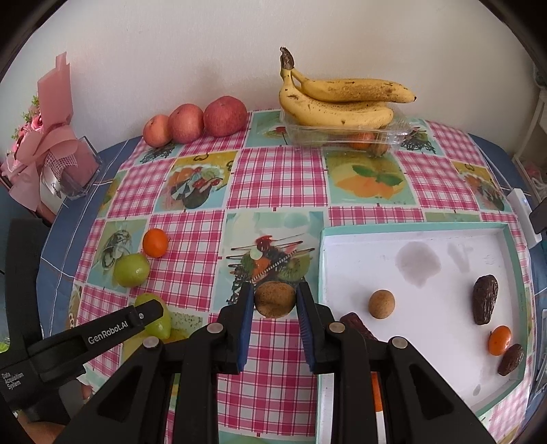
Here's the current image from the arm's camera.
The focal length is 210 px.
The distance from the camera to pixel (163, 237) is 0.226 metres.
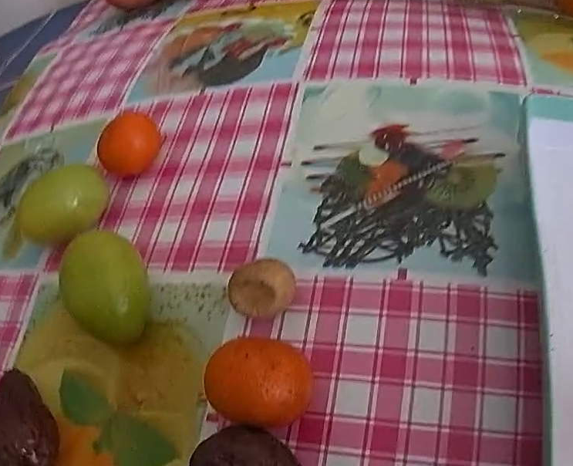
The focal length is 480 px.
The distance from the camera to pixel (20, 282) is 0.231 metres.
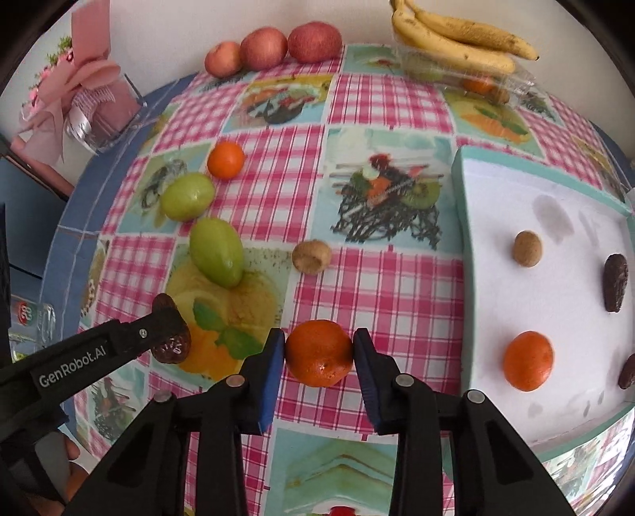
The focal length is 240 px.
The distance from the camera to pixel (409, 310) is 0.146 metres.
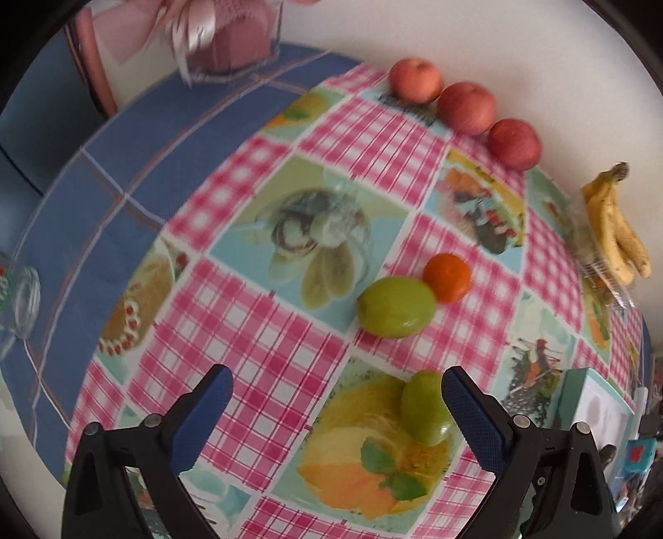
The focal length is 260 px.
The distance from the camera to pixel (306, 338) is 0.160 metres.
